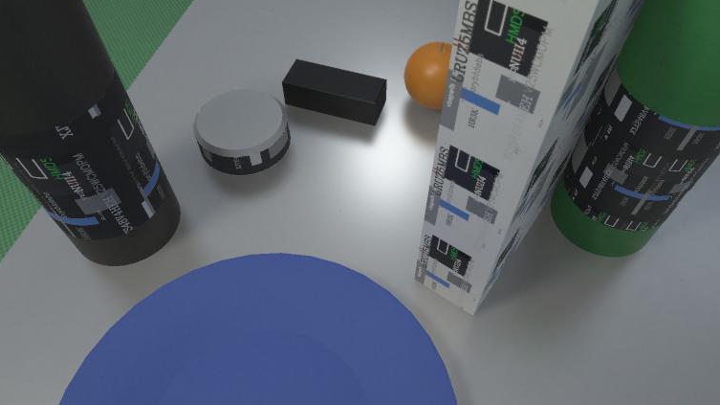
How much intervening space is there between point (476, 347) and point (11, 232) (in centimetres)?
131.4

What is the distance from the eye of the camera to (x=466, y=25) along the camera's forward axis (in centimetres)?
23.4

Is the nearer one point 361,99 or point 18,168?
point 18,168

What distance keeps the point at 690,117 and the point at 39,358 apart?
1.535 ft

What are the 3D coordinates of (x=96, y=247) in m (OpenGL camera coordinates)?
(-0.203, -0.035, -0.417)

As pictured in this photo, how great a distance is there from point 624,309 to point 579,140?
0.451 feet

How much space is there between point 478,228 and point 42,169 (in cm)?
27.5

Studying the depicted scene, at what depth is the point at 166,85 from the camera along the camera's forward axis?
1.861 ft

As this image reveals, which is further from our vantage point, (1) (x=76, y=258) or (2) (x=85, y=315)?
(1) (x=76, y=258)

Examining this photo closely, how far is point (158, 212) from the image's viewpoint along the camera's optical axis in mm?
427

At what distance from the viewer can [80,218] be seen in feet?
1.263

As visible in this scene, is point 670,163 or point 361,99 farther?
point 361,99

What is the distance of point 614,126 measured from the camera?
0.356 m

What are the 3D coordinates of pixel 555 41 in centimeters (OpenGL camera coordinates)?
(7.8, 6.4, -21.3)

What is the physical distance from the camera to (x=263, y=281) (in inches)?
16.29

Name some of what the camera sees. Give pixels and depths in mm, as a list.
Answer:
- block (335, 92): 515 mm
- can (242, 132): 479 mm

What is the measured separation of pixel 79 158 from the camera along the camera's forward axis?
34.2 centimetres

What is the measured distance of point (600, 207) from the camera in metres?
0.403
